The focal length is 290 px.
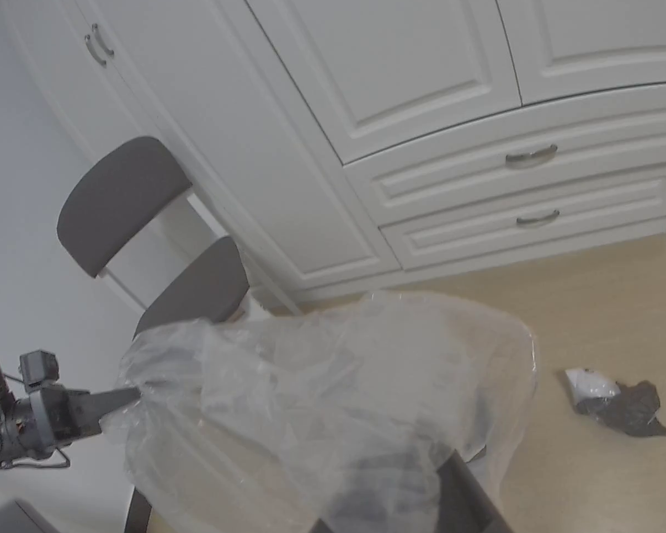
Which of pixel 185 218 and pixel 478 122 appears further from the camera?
pixel 185 218

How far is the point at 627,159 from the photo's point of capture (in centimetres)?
37.0

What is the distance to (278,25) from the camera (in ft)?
1.470

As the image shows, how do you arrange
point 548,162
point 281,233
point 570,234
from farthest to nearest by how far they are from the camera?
point 281,233 → point 570,234 → point 548,162

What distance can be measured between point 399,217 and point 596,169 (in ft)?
1.531

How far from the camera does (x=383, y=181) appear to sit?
62.4cm

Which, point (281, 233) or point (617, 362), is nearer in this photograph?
point (617, 362)

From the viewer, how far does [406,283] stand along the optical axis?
0.892 metres

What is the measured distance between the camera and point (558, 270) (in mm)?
605

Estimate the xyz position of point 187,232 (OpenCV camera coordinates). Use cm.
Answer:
(-51.1, -11.9, 98.1)

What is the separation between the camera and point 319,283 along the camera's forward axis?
997 mm

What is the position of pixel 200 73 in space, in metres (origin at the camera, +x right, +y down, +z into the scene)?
(-0.310, -0.414, 0.552)

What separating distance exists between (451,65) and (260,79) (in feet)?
1.230

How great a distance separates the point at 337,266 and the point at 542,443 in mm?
726

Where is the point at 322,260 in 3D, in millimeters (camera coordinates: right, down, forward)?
(-33, -18, 909)

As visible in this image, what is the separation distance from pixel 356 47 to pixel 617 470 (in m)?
0.911

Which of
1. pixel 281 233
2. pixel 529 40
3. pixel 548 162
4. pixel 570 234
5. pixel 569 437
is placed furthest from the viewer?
pixel 281 233

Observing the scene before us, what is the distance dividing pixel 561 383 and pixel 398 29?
0.758 metres

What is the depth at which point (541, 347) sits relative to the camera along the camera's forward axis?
51.9 centimetres

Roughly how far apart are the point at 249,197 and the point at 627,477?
106.9cm

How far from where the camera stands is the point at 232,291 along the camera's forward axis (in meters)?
0.518

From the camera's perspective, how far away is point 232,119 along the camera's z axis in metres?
0.622
